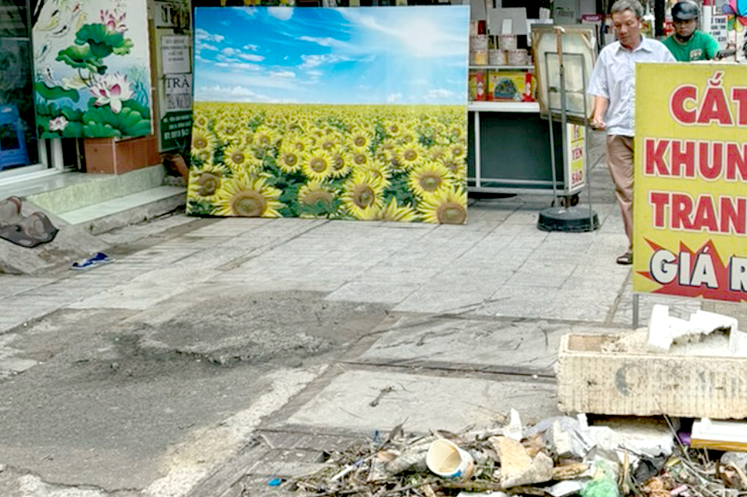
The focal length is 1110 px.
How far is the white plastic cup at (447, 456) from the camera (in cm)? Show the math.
Edge pixels: (425, 459), (473, 459)
Real span: about 17.1 cm
Apparent span = 473 - 425 = 48 px
Depth = focal length * real span / apparent span = 1110 * 17.1 / 48 = 395.4 cm
